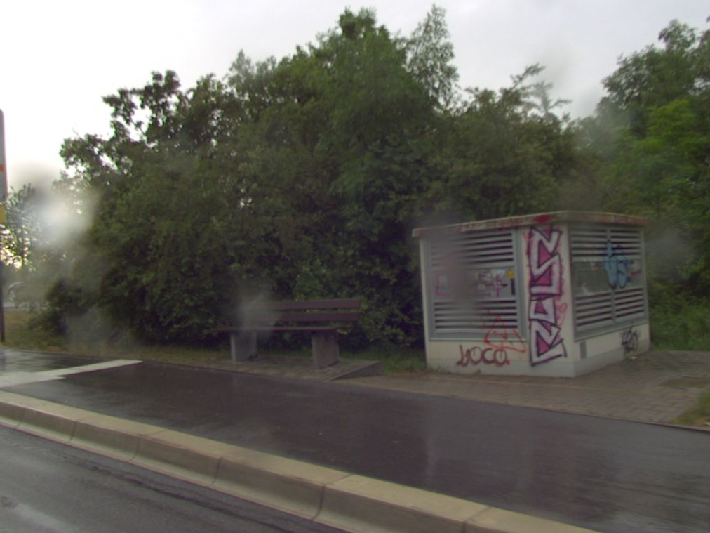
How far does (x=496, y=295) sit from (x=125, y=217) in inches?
240

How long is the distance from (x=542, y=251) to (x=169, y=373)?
6.00m

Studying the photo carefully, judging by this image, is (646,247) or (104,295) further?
(104,295)

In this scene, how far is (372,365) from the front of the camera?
836 centimetres

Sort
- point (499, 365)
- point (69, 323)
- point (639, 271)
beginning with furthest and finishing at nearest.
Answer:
1. point (69, 323)
2. point (639, 271)
3. point (499, 365)

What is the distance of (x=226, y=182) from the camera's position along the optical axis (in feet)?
35.0

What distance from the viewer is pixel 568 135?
12.6m

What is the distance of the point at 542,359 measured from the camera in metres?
8.29

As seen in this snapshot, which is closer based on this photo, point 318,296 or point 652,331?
point 318,296

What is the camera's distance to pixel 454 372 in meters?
9.04

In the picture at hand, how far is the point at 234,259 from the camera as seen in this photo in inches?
395

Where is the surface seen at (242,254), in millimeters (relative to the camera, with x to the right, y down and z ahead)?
(-1731, -173, 10636)

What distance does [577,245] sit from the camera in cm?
827

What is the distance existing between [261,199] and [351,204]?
159 cm

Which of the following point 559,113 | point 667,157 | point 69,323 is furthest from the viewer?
point 667,157

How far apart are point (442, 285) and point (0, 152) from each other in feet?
21.4

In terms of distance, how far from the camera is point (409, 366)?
889 cm

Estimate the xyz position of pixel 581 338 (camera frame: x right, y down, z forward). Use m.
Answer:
(2.58, 0.80, 8.15)

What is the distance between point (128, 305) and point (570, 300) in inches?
266

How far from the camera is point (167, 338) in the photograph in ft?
37.2

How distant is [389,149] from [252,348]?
167 inches

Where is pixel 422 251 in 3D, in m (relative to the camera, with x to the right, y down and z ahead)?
(0.88, -0.19, 9.31)

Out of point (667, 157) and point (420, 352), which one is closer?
point (420, 352)
